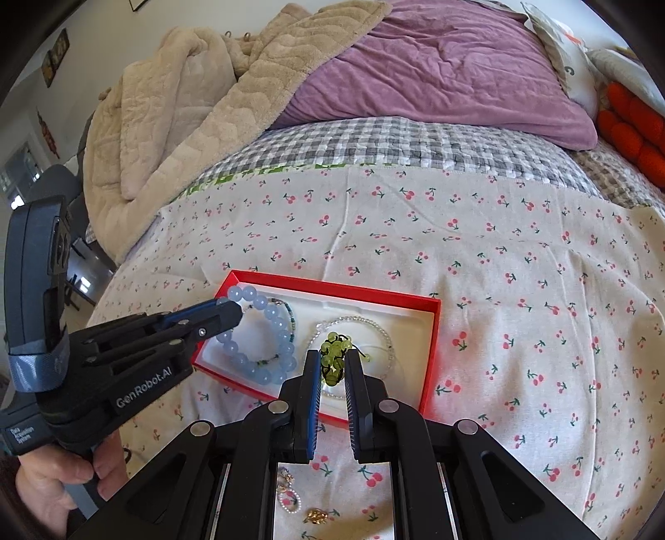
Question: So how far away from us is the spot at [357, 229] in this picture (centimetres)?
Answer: It's roughly 29.0 centimetres from the lens.

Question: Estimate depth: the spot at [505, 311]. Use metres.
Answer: 0.187 metres or so.

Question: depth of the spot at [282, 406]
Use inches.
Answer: Close to 2.9 inches.

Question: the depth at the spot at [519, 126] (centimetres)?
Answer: The spot at [519, 126] sits about 33.5 centimetres away.

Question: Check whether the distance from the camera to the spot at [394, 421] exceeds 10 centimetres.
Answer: Nope

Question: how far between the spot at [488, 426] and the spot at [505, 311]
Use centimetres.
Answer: Roughly 10.1 centimetres.

